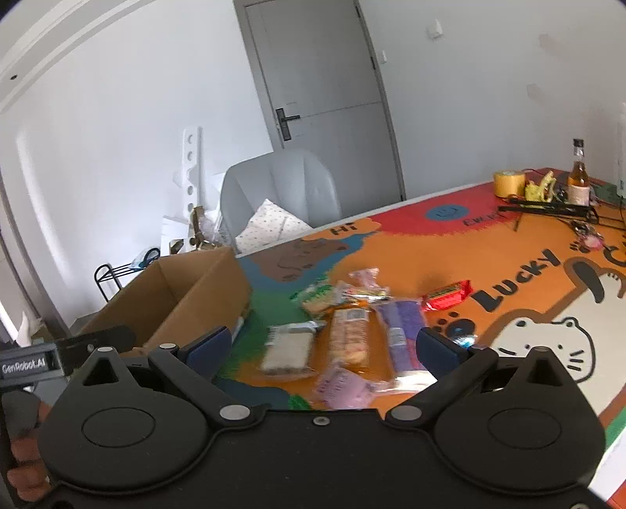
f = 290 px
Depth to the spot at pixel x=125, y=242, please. roughly 189.0 cm
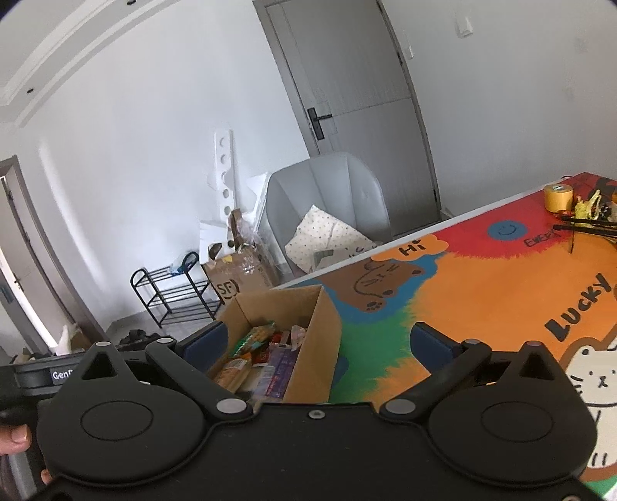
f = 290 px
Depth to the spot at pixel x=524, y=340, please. roughly 29.2 cm
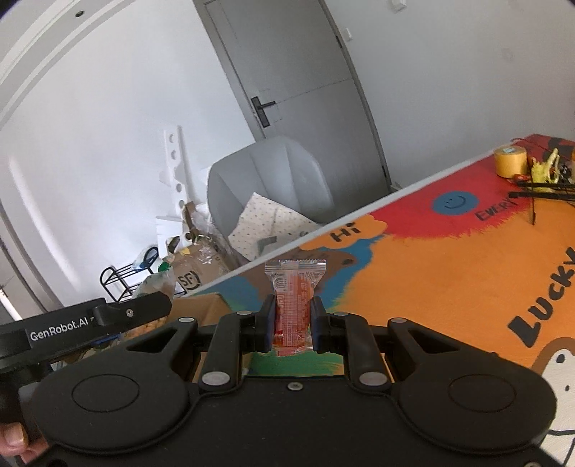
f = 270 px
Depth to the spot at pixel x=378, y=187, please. roughly 208.7 cm
